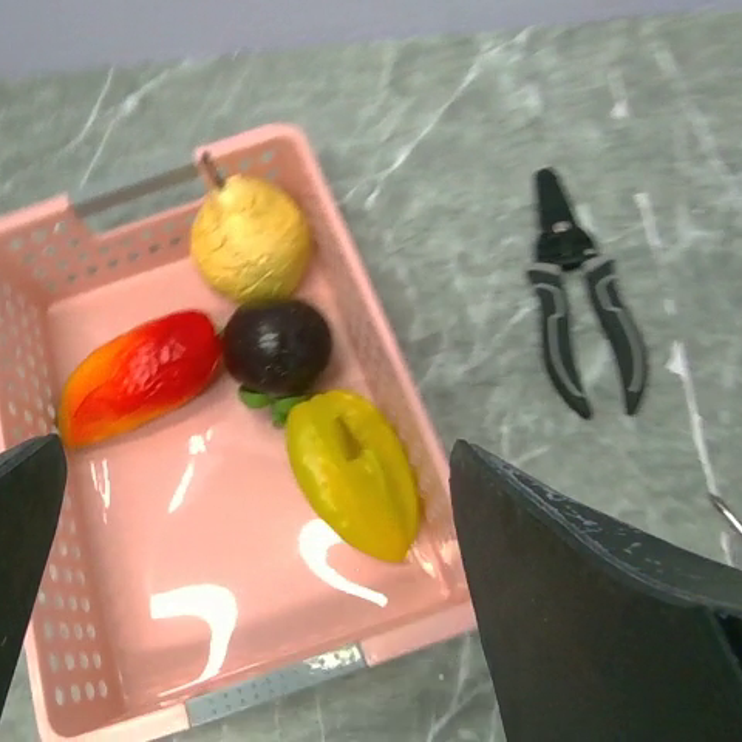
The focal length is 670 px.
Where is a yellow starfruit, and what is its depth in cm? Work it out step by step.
Location: (353, 472)
Edges: (306, 395), (407, 553)
Size in pixels = sqrt((407 - 306)**2 + (553 - 395)**2) = 188 px
True size ~ 9.8 cm
Distance from the camera = focal length * true size / size in pixels = 670 * 9.8 / 188 = 34.9 cm
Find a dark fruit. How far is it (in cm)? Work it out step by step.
Location: (275, 345)
Edges: (223, 347), (333, 347)
Size in pixels = 333 - 223 = 110 px
True size ~ 6.3 cm
Distance from the camera = focal length * true size / size in pixels = 670 * 6.3 / 110 = 38.4 cm
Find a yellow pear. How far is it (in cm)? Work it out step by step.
Location: (248, 235)
Edges: (227, 299), (277, 185)
Size in pixels = sqrt((277 - 227)**2 + (299 - 185)**2) = 124 px
True size ~ 7.3 cm
Distance from the camera = focal length * true size / size in pixels = 670 * 7.3 / 124 = 39.4 cm
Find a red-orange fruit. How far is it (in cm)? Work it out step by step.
Location: (141, 373)
Edges: (59, 417), (219, 337)
Size in pixels = sqrt((219 - 59)**2 + (417 - 337)**2) = 179 px
True size ~ 10.8 cm
Distance from the camera = focal length * true size / size in pixels = 670 * 10.8 / 179 = 40.4 cm
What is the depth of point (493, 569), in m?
0.117
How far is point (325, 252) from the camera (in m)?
0.417
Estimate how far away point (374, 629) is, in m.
0.358
